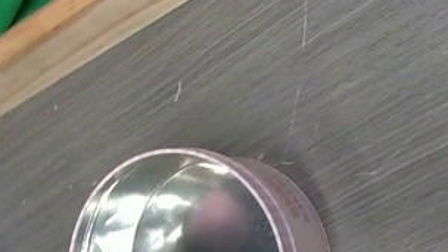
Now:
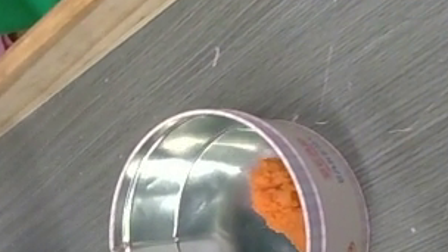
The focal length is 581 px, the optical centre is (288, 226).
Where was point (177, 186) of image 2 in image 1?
[134, 221]
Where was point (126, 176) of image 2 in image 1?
[86, 211]
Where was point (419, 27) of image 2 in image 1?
[385, 77]
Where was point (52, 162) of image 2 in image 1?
out of view
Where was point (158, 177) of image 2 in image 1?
[117, 212]
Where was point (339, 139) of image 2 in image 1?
[305, 179]
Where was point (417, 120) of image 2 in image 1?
[382, 164]
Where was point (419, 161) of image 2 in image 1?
[383, 203]
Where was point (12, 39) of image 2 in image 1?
out of view
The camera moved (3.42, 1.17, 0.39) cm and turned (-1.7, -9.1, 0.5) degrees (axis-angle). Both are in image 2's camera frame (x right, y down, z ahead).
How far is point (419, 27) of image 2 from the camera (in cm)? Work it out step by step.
Same point in image 1: (385, 77)
Lens distortion: small
Without the rotation = (385, 77) rotated by (1.7, 9.1, -0.5) degrees = (483, 51)
Disparity in x = 483 − 419 = 64 px
Pixels from centre = 483 − 288 = 195 px
Depth = (focal length × move right − pixels from centre × move ahead) ÷ disparity = (581 × 3.42 − 195 × 0.39) ÷ 64 = (1987.02 − 76.05) ÷ 64 = 1910.97 ÷ 64 = 29.9 cm
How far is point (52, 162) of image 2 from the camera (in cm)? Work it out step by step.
Same point in image 1: out of view, so can't triangulate
Depth by eye ≈ 45.9 cm
